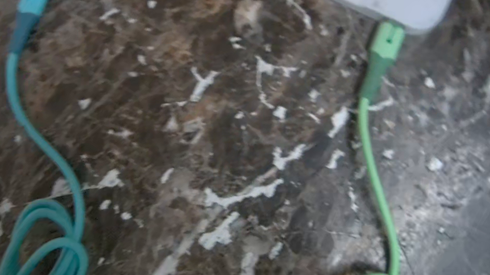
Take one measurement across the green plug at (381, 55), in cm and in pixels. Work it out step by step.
Actual size: about 3.2 cm
Opposite edges: (364, 98), (394, 24)
Size in the image = sqrt((394 - 364)^2 + (98 - 24)^2) = 80 px
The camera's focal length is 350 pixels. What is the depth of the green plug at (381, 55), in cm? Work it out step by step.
Depth = focal length * actual size / size in the image = 350 * 3.2 / 80 = 14.0 cm
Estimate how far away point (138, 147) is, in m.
0.15
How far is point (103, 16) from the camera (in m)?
0.16
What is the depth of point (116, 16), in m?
0.16
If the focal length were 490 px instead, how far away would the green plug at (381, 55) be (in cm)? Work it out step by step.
Depth = focal length * actual size / size in the image = 490 * 3.2 / 80 = 19.6 cm
